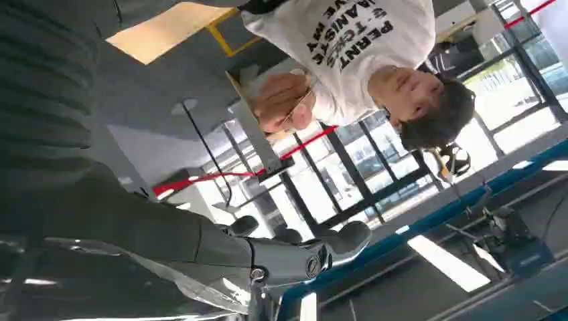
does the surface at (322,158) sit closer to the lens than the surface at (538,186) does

No.

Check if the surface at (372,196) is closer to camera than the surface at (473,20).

No.

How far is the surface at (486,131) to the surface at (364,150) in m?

1.86 metres.

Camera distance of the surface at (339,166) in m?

4.94 metres.

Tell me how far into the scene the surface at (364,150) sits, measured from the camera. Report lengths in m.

4.90 metres.

